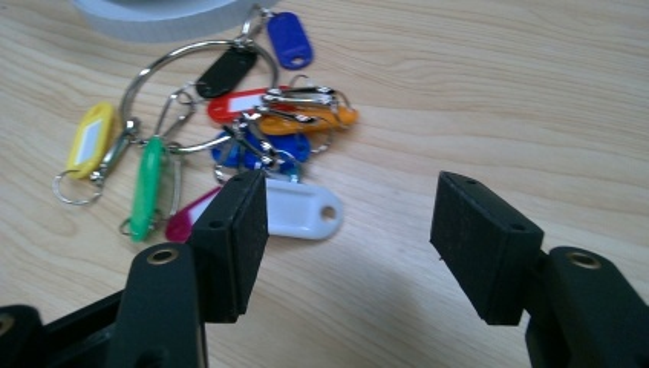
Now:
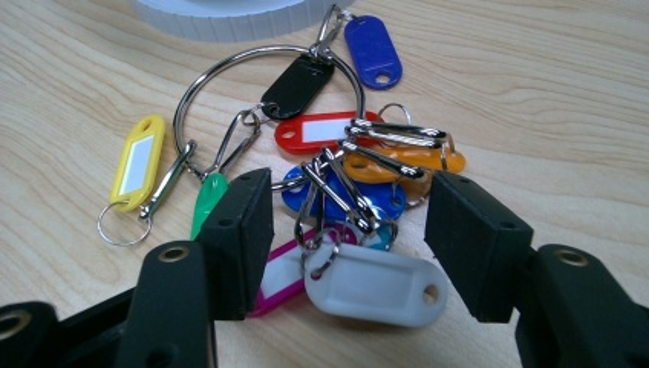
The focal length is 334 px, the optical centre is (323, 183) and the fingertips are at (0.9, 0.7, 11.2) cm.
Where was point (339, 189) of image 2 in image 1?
[254, 142]
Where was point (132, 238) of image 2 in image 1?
[85, 199]
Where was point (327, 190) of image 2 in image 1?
[244, 143]
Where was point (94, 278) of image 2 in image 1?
[52, 233]
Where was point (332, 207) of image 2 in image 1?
[250, 157]
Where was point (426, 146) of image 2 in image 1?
[323, 103]
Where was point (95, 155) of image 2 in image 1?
[52, 140]
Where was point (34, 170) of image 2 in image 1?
out of view
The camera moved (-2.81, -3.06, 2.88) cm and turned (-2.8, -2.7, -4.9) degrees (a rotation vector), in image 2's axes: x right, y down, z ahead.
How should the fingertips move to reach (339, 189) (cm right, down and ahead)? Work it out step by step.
In image 1: (254, 142)
Lens distortion: small
Without the rotation = (254, 142) rotated by (2.8, 2.7, 4.9) degrees = (274, 121)
Shift in y = 121 - 189 = -68 px
Pixels from centre = 121 - 183 = -62 px
Depth = (focal length · move down - pixels from centre · move ahead) / shift = (334 · (-3.06) - (-62) · 2.88) / (-68) = (-1022.04 - (-178.56)) / (-68) = -843.48 / (-68) = 12.4 cm
Right of the camera = (x - centre x) · depth / focal length = (339 - 323) · 12.4 / 334 = 0.6 cm
Down from the camera = (y - centre y) · depth / focal length = (189 - 183) · 12.4 / 334 = 0.2 cm
From the fingertips = (right, down, depth) - fingertips = (0.6, 0.2, 12.4) - (0.9, 0.7, 11.2) = (-0.3, -0.5, 1.2) cm
Would closing now pinch that exact spot? maybe
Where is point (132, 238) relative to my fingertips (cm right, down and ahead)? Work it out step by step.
In image 1: (85, 199)
Lens distortion: small
Without the rotation = (85, 199) rotated by (2.8, 2.7, 4.9) degrees = (108, 163)
Shift in y = 163 - 238 = -75 px
Pixels from centre = 163 - 183 = -20 px
Depth = (focal length · move down - pixels from centre · move ahead) / shift = (334 · (-3.06) - (-20) · 2.88) / (-75) = (-1022.04 - (-57.6)) / (-75) = -964.44 / (-75) = 12.9 cm
Right of the camera = (x - centre x) · depth / focal length = (132 - 323) · 12.9 / 334 = -7.4 cm
Down from the camera = (y - centre y) · depth / focal length = (238 - 183) · 12.9 / 334 = 2.1 cm
From the fingertips = (right, down, depth) - fingertips = (-7.4, 2.1, 12.9) - (0.9, 0.7, 11.2) = (-8.3, 1.4, 1.7) cm
Would closing now pinch that exact spot? no
